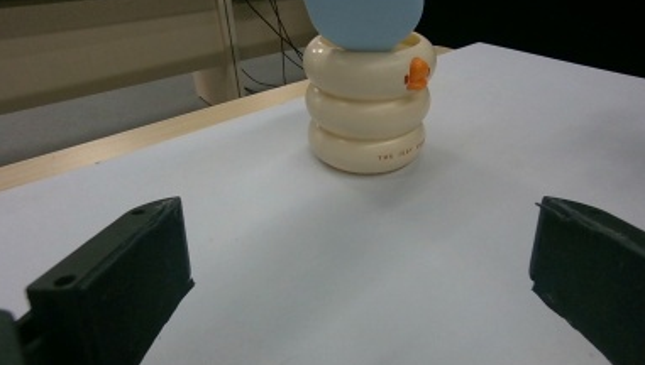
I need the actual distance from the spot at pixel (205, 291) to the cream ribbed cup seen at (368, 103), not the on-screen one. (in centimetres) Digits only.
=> 16.6
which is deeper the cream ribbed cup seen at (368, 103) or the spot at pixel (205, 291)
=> cream ribbed cup seen at (368, 103)
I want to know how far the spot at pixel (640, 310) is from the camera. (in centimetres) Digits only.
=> 6.5
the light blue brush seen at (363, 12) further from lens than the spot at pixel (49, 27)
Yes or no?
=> No
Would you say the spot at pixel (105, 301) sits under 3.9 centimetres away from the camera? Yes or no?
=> No
